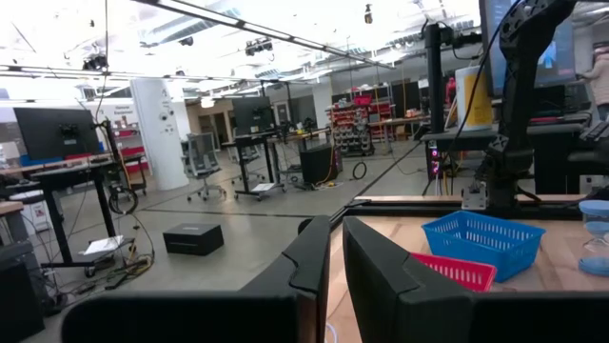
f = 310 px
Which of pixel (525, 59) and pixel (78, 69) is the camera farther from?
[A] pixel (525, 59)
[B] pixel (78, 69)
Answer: B
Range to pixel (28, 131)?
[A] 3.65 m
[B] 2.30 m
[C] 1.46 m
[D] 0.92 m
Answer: B
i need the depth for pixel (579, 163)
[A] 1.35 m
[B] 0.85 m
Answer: B
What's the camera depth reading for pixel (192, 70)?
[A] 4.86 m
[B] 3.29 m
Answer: A
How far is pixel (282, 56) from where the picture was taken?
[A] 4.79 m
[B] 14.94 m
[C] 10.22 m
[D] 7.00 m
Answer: A
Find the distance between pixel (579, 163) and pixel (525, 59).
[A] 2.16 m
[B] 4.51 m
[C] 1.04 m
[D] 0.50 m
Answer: D
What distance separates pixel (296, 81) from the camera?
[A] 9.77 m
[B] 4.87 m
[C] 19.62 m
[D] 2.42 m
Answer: B
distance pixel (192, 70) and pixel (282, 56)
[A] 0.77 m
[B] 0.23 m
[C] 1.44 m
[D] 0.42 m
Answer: C
